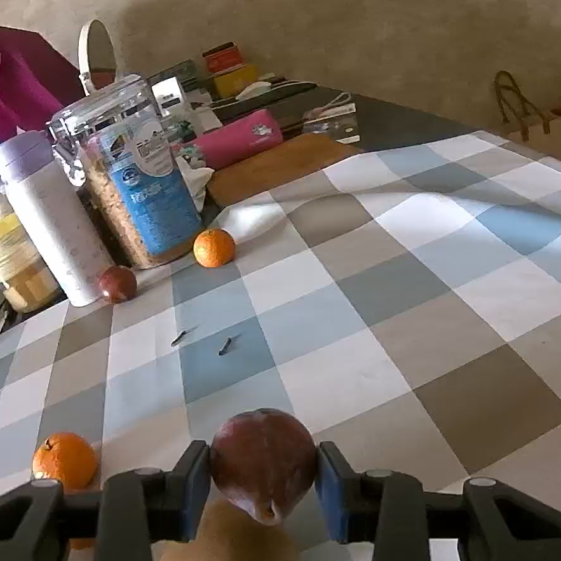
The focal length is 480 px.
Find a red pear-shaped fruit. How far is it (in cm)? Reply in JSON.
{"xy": [263, 469], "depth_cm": 12.1}
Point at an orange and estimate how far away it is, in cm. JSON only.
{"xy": [64, 460], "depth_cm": 25.5}
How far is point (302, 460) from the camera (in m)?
0.124
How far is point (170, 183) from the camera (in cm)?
44.1
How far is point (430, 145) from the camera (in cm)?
49.0
